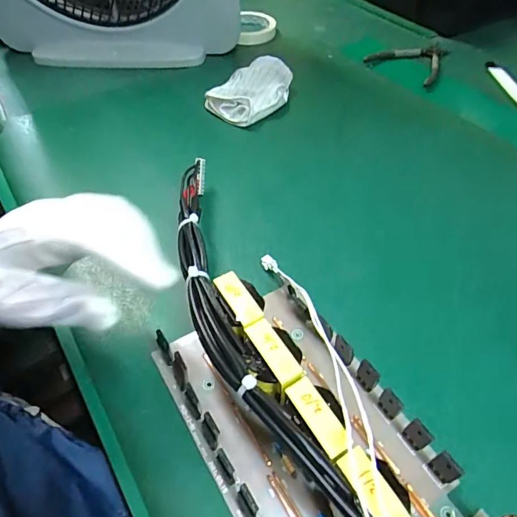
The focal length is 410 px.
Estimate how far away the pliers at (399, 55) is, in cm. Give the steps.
Edge pixels: (366, 56), (434, 83)
Actual size parallel to the image plane ~ 11.3 cm
Size in the image = sqrt((434 - 366)**2 + (83 - 56)**2) = 73 px
Depth = focal length * actual size / size in the image = 410 * 11.3 / 73 = 63.5 cm
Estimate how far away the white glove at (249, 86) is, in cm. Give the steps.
Edge pixels: (218, 117), (288, 67)
Actual size parallel to the image plane ~ 11.3 cm
Size in the image = sqrt((288 - 218)**2 + (117 - 67)**2) = 86 px
Depth = focal length * actual size / size in the image = 410 * 11.3 / 86 = 53.9 cm
